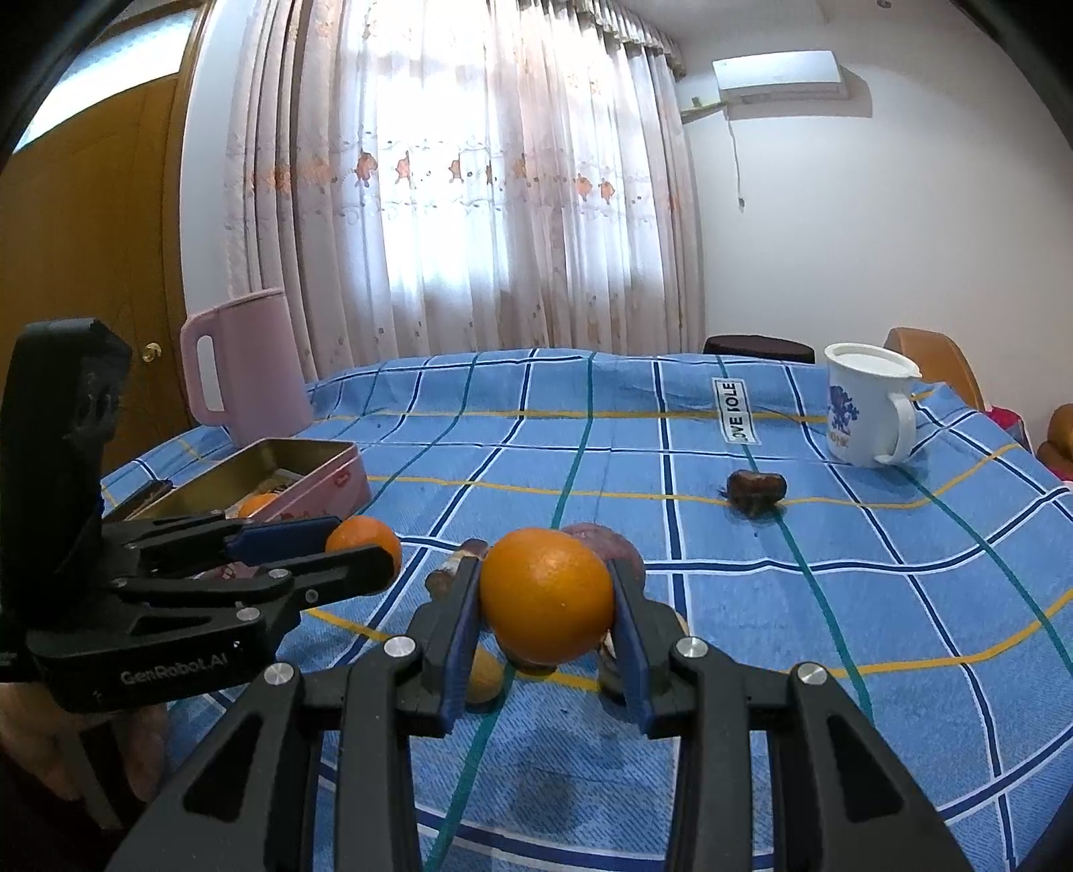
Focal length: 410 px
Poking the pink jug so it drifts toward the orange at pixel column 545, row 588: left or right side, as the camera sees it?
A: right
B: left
B: left
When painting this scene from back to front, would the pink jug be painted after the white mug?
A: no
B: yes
A: no
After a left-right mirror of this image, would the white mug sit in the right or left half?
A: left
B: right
A: left
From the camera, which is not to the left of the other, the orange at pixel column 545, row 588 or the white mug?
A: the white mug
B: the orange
A: the white mug
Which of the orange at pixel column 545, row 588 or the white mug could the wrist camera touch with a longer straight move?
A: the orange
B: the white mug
B: the white mug
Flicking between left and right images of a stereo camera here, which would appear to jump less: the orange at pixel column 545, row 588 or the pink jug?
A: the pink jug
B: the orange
A: the pink jug
